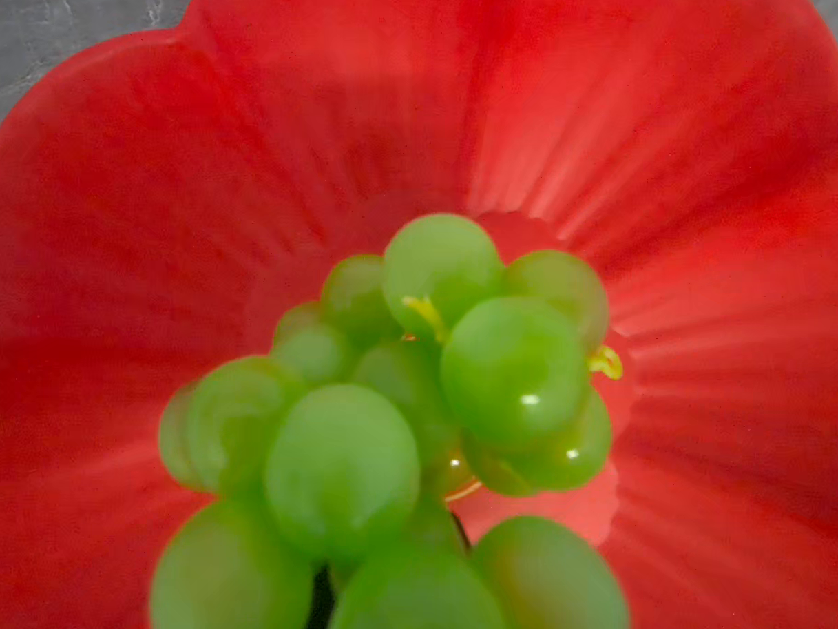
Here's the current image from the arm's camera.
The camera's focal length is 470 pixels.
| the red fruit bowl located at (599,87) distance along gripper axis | 8 cm |
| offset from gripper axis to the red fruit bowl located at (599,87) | right 6 cm and up 7 cm |
